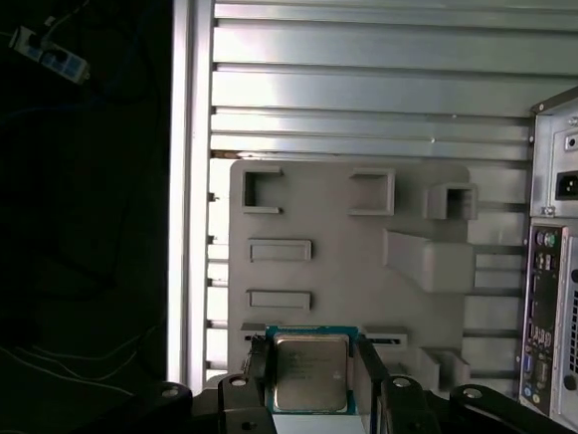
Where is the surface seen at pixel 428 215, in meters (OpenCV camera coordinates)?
(0.123, -0.001, 0.346)

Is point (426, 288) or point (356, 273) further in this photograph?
point (356, 273)

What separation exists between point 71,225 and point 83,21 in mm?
612

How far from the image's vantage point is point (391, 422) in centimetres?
8.8

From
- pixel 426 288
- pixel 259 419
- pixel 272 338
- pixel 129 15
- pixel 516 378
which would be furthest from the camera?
pixel 129 15

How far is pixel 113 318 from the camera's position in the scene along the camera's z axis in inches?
47.98

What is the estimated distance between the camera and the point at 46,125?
119.9cm

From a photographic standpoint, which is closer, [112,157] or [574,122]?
[574,122]

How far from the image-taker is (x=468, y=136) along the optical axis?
360 mm

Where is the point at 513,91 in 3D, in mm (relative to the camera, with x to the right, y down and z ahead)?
(206, -115, 357)

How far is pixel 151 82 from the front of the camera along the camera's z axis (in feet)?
3.942

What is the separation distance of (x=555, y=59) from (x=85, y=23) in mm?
1273

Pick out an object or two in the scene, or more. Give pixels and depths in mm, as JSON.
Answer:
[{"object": "cpu", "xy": [309, 375], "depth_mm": 155}, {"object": "grey fixture plate", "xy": [327, 213], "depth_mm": 357}]

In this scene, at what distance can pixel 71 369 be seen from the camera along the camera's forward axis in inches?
48.46

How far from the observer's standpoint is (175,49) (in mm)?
366

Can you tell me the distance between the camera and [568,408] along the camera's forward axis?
0.289 meters

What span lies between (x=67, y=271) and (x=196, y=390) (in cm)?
103.6

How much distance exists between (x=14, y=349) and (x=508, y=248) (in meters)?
1.439
